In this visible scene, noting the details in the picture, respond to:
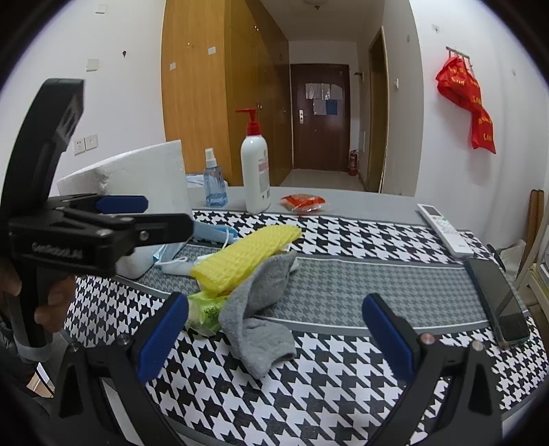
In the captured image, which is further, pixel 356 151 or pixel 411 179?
pixel 356 151

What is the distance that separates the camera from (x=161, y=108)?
4.232ft

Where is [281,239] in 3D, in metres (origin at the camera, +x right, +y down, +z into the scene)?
(0.007, 0.006, 0.212)

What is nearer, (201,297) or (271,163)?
(201,297)

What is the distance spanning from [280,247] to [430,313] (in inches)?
7.23

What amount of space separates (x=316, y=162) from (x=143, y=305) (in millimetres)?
3844

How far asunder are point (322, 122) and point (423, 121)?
8.962 ft

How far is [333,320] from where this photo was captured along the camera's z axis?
187 mm

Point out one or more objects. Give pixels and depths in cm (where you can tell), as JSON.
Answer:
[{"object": "grey sock", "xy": [256, 308], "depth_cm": 18.6}, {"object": "dark phone", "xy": [496, 300]}, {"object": "houndstooth table mat", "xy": [343, 240], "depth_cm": 30.7}, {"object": "white remote", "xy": [444, 230], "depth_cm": 28.1}, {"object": "yellow net", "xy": [245, 255]}]

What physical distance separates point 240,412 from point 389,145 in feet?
6.774

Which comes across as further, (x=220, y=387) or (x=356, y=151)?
(x=356, y=151)

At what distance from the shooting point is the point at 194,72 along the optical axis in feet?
3.652

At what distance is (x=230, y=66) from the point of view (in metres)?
1.130

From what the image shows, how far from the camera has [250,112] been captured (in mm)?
329

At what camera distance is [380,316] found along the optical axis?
0.085 m

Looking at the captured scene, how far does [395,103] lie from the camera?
1.283 m

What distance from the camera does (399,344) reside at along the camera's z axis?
6.6 centimetres

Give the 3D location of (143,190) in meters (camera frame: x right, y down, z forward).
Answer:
(-0.176, -0.057, 0.240)
